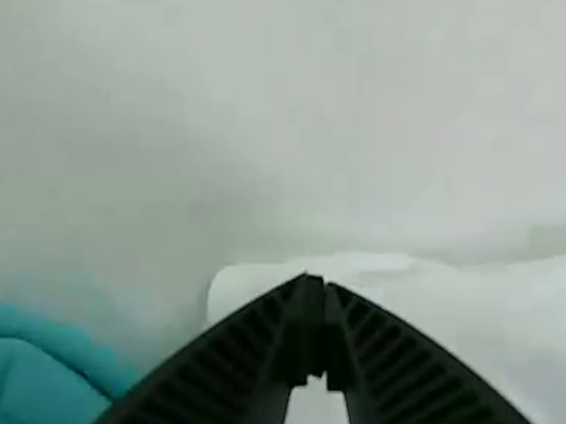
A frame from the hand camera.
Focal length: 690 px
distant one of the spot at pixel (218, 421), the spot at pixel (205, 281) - The spot at pixel (205, 281).
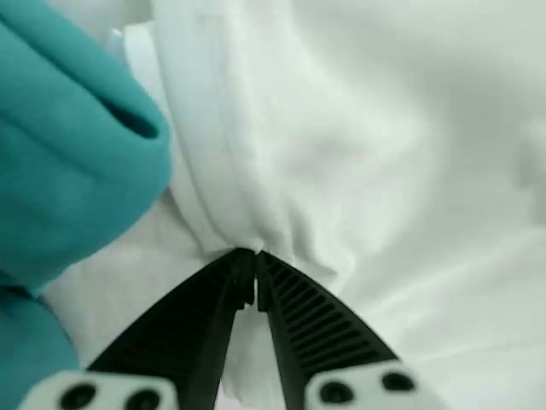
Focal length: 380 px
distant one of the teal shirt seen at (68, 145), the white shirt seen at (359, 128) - The white shirt.
